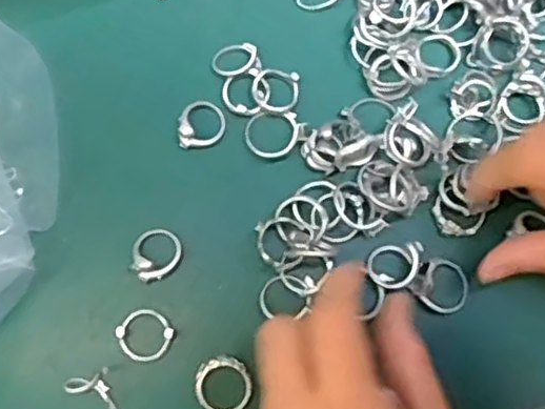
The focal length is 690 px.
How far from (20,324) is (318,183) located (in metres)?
0.136

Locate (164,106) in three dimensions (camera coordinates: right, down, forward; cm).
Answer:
(-4.8, -4.4, 30.3)

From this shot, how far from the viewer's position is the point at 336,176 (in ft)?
0.968

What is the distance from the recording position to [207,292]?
11.36 inches

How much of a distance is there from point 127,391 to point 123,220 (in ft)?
0.230

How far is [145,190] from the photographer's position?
296mm

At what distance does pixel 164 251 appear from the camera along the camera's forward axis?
11.34 inches

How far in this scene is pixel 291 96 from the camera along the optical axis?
303 millimetres

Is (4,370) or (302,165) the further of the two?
(302,165)

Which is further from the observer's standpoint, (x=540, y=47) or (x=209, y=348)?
(x=540, y=47)

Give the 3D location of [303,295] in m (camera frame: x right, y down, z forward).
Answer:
(0.012, 0.037, 0.284)

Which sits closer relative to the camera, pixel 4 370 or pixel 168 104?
pixel 4 370

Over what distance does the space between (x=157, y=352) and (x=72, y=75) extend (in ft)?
0.416

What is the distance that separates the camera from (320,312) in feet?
0.772

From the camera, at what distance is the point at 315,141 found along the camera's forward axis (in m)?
0.293

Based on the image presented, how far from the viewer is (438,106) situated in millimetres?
310

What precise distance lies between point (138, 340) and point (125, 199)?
0.196 ft

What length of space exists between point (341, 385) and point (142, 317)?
0.332 feet

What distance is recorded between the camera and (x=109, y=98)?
301mm

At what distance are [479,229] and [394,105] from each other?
63 mm

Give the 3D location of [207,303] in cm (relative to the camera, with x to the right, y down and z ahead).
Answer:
(-2.7, 4.1, 28.8)
